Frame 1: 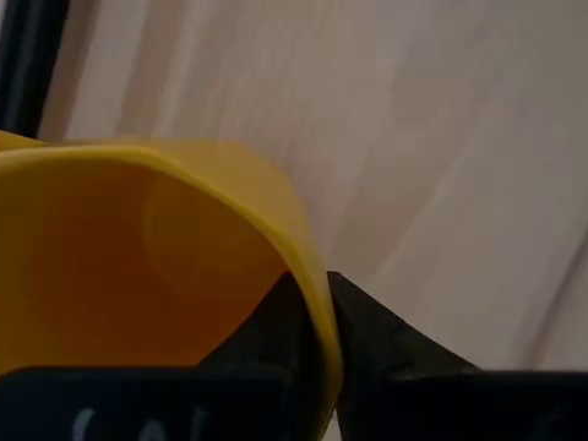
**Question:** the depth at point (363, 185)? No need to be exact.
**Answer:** 173 millimetres

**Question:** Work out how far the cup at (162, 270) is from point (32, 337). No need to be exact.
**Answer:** 52 millimetres

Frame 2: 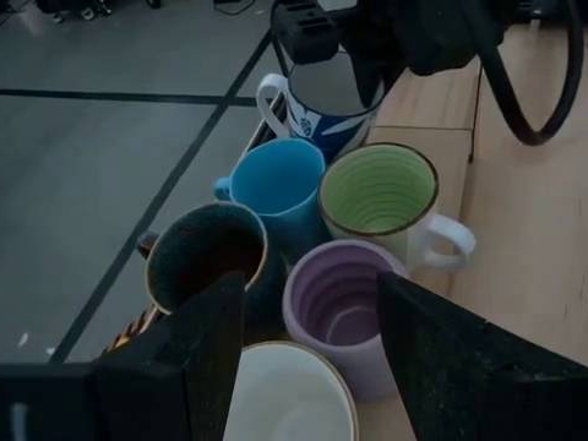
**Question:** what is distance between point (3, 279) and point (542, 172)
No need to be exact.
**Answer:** 2275 millimetres

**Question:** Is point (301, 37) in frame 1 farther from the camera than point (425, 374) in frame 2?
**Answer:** yes

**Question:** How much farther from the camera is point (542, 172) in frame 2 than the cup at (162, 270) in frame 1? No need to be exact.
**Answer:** 284 millimetres

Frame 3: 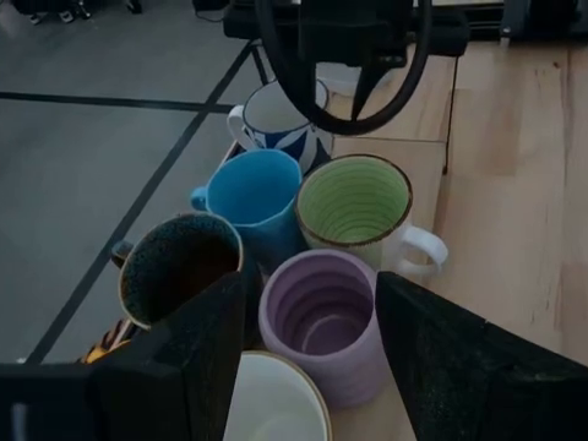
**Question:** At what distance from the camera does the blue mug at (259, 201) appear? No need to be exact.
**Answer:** 386 millimetres

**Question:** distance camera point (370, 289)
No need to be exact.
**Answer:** 251 millimetres

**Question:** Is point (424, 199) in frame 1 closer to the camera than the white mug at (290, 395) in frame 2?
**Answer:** yes

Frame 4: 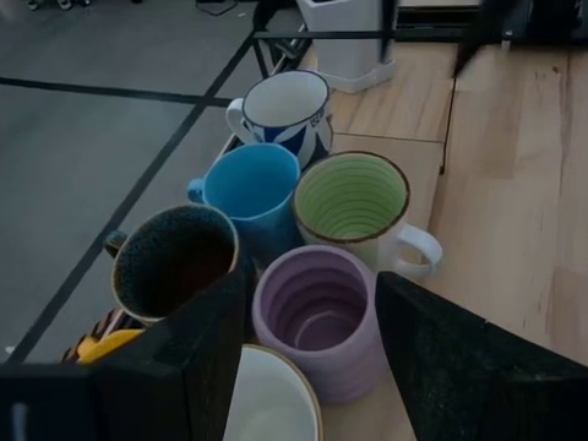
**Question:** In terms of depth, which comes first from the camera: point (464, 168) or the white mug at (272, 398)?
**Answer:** the white mug at (272, 398)

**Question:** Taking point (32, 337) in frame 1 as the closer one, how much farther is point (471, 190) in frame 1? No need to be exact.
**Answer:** 61 millimetres

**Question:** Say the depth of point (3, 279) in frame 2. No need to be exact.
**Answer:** 1896 millimetres

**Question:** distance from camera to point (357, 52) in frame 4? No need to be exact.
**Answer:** 561 millimetres

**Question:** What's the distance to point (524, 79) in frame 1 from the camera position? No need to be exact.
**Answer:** 164 millimetres

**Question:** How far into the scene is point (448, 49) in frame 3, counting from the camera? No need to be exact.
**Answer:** 288 millimetres

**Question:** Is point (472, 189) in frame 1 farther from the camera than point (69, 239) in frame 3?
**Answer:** no

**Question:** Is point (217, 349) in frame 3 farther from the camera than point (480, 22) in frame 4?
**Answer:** no

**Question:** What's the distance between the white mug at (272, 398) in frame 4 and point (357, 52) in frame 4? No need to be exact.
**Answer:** 491 millimetres

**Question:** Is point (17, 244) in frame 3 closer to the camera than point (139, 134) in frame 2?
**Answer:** yes

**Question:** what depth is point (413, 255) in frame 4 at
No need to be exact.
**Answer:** 349 millimetres

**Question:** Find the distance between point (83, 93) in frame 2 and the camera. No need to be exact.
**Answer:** 2808 millimetres

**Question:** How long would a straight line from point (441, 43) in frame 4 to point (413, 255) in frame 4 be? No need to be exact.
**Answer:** 447 millimetres

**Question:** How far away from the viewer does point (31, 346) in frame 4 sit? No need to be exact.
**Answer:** 1498 millimetres

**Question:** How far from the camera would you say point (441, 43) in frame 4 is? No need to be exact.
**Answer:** 640 millimetres

